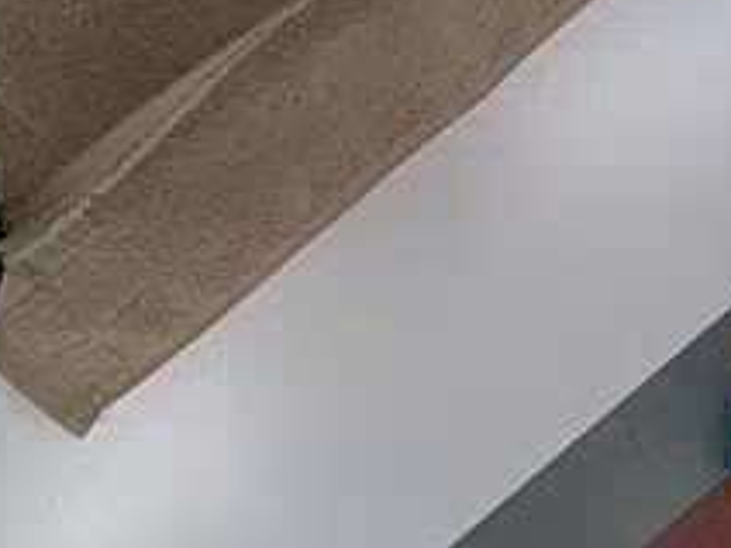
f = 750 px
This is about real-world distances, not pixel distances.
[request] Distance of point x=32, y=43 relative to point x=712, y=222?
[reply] About 0.344 m
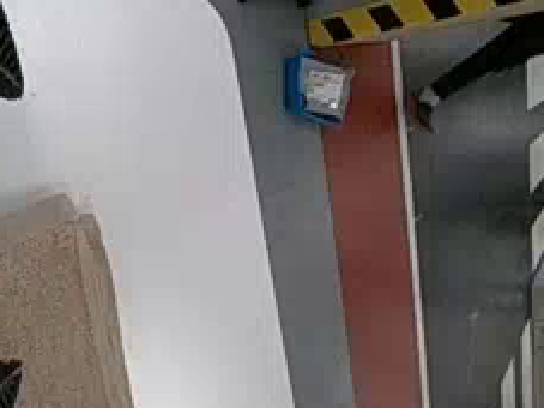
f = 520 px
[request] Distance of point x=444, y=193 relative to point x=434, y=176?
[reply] About 0.210 m
